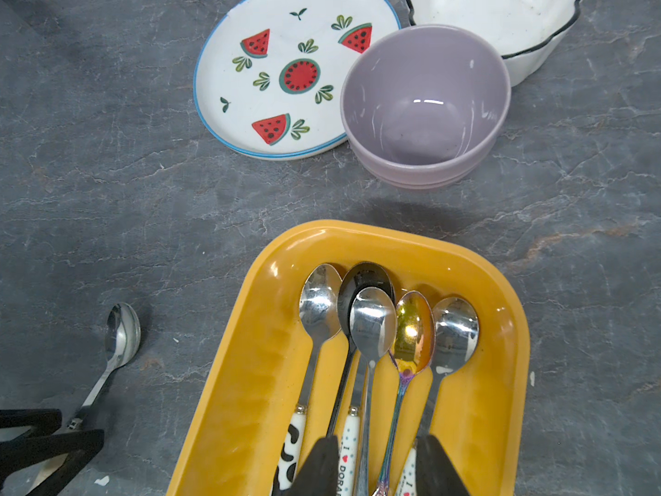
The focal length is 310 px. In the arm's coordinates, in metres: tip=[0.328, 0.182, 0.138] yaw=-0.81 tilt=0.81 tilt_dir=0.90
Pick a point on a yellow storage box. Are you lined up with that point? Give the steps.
Yellow storage box: pixel (249, 335)
Going straight down, the gripper lands at: (404, 419)
Error right in the picture ≈ -0.094 m
Error up in the picture ≈ 0.048 m
Picture right, in the arm's axes = (cos(yaw), sin(yaw)) = (cos(-0.81), sin(-0.81)) = (0.689, -0.724)
Picture up, in the arm's axes = (-sin(yaw), cos(yaw)) = (0.724, 0.689)
Move = error right * picture right + error up * picture up = -0.094 * (0.689, -0.724) + 0.048 * (0.724, 0.689) = (-0.030, 0.101) m
New position = tip + move = (0.328, 0.182) + (-0.030, 0.101) = (0.298, 0.283) m
Distance to move = sqrt((-0.030)^2 + 0.101^2) = 0.105 m
Lined up (within 0.02 m)? 0.105 >= 0.02, so no
